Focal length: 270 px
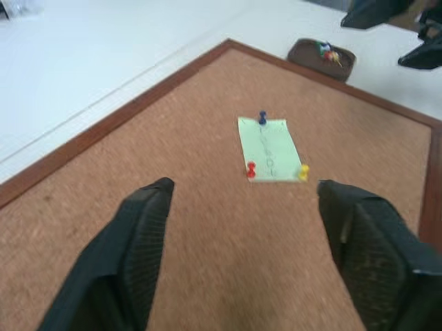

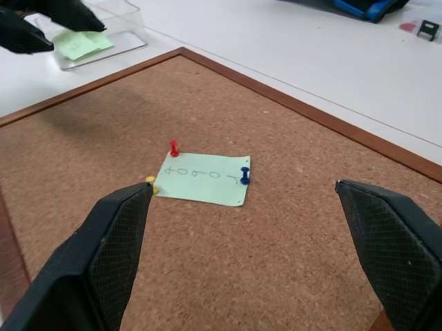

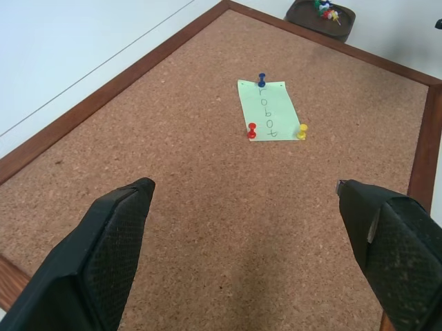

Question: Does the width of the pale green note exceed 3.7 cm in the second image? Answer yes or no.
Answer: yes

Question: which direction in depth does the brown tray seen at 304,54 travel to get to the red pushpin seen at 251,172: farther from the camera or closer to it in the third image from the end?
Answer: closer

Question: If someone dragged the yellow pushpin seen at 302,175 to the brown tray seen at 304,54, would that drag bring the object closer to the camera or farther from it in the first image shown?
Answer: farther

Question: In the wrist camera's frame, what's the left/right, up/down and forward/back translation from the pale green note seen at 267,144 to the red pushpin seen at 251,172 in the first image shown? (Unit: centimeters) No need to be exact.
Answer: left: 2, down: 3, back: 3

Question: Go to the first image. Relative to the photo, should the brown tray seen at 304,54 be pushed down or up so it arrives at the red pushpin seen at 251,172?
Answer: down

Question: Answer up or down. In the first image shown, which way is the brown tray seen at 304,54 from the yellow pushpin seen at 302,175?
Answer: up

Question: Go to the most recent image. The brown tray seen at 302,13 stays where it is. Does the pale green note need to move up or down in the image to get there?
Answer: up

